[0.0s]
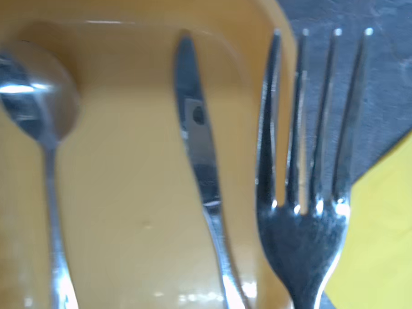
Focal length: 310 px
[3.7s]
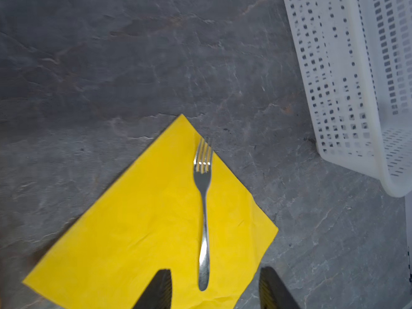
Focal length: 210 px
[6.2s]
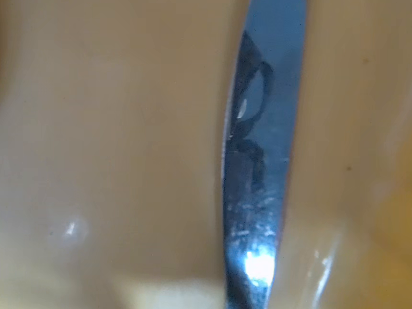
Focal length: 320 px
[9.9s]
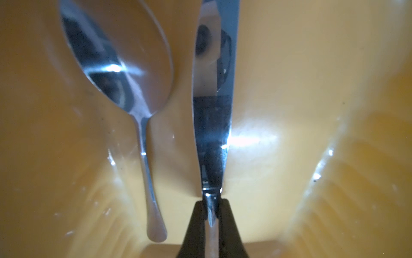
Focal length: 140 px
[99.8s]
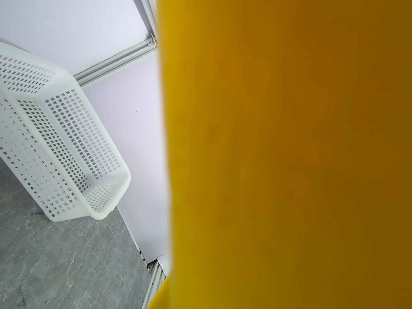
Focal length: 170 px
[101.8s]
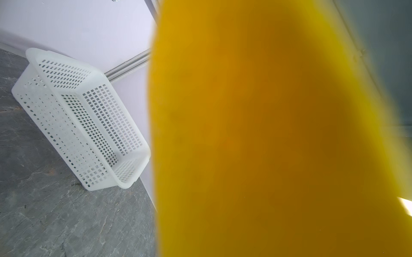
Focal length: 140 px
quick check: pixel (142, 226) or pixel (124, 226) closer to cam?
pixel (124, 226)
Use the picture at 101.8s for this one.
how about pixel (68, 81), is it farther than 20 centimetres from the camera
yes
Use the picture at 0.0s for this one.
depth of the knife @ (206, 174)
20.0 centimetres
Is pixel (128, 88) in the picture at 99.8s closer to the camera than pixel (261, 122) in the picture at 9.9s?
no
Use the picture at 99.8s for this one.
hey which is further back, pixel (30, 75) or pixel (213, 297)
pixel (30, 75)
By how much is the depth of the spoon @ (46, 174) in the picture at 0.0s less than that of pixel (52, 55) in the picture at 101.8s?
12.7 centimetres
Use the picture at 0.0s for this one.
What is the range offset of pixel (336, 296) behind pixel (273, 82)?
11.3 centimetres
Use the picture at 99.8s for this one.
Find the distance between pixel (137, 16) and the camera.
53.3 centimetres
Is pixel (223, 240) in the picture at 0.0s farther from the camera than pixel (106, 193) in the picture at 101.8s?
no
